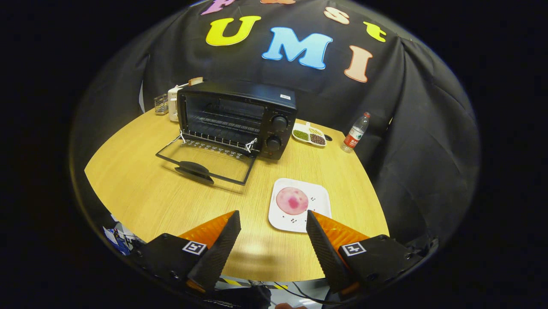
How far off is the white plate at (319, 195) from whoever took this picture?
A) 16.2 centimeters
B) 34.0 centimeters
B) 34.0 centimeters

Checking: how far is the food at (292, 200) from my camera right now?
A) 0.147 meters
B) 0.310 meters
B) 0.310 meters

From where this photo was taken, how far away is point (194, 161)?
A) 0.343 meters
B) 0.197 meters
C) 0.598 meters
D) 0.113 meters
A) 0.343 meters

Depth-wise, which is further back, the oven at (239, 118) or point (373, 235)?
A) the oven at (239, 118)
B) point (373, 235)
A) the oven at (239, 118)

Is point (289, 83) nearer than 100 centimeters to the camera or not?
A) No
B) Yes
B) Yes

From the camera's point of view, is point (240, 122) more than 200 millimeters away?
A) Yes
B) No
A) Yes

